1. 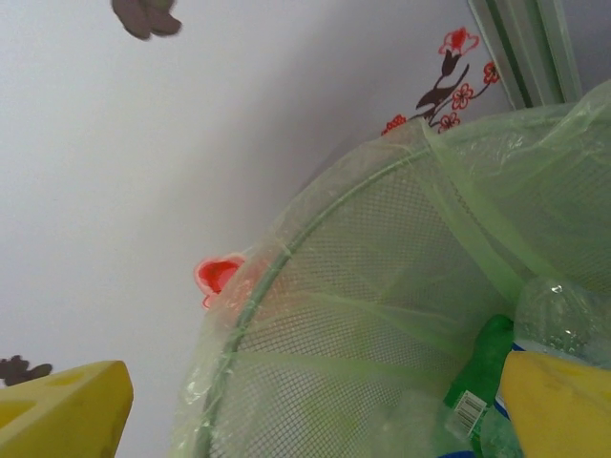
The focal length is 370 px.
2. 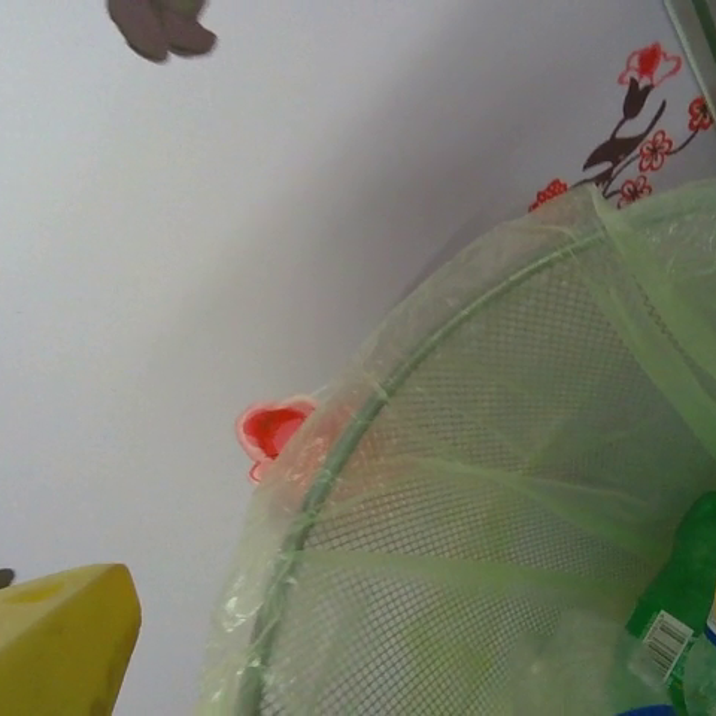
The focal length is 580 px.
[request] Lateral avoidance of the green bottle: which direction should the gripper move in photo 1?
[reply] Left
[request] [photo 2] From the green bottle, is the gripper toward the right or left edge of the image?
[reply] Left
